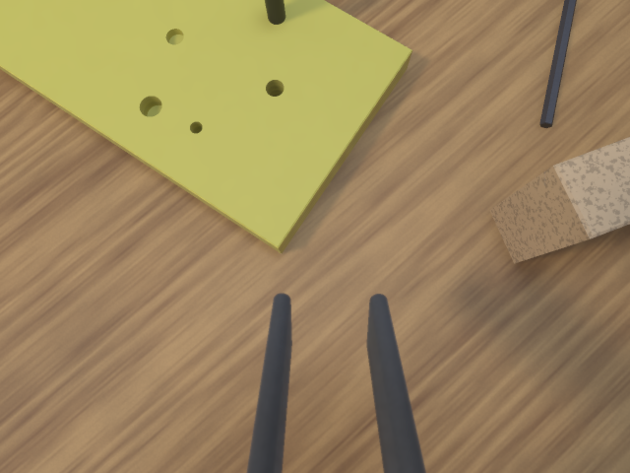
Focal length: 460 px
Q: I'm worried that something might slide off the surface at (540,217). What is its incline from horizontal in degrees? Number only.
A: 90
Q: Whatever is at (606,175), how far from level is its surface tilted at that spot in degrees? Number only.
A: 0
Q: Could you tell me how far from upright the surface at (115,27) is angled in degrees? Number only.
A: 90
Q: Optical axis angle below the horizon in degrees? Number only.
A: 79
